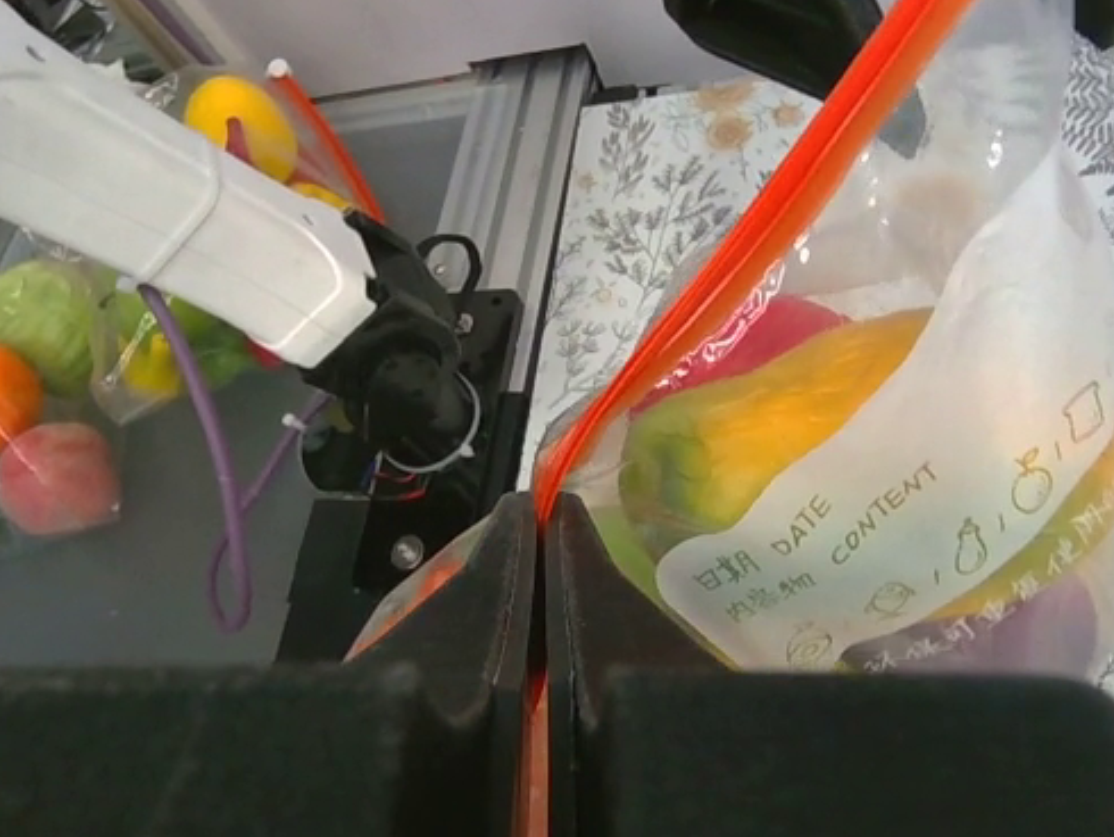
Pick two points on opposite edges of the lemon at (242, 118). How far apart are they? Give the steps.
Actual span ≈ 7.3 cm
Endpoints: (195, 90), (297, 151)
Apparent span = sqrt((297 - 195)^2 + (151 - 90)^2) = 119 px
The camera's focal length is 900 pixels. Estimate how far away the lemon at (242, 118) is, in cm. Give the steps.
Distance from the camera = focal length * actual span / apparent span = 900 * 7.3 / 119 = 55.2 cm
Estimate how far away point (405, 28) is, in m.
0.665
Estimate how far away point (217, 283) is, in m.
0.365
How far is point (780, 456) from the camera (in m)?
0.139
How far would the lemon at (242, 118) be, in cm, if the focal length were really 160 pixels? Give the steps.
Distance from the camera = focal length * actual span / apparent span = 160 * 7.3 / 119 = 9.8 cm
